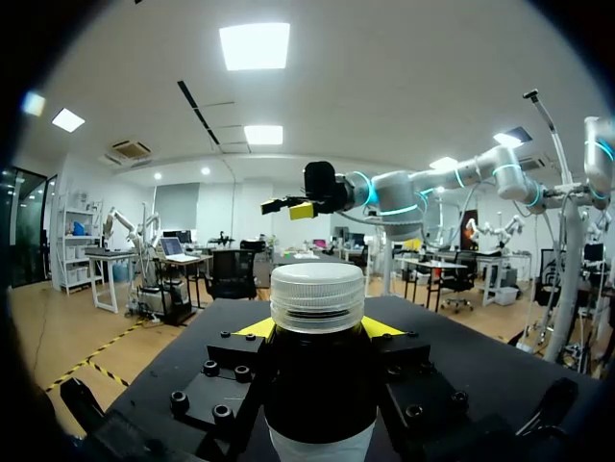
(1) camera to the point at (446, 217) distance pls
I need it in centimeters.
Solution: 445.3 centimeters
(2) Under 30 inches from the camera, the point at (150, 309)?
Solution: no
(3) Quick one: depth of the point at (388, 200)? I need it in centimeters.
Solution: 46.3 centimeters
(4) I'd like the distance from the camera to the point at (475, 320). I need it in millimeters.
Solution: 2046 millimeters
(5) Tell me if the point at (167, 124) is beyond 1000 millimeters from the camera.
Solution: yes
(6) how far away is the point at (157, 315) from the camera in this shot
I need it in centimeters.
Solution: 170.2 centimeters
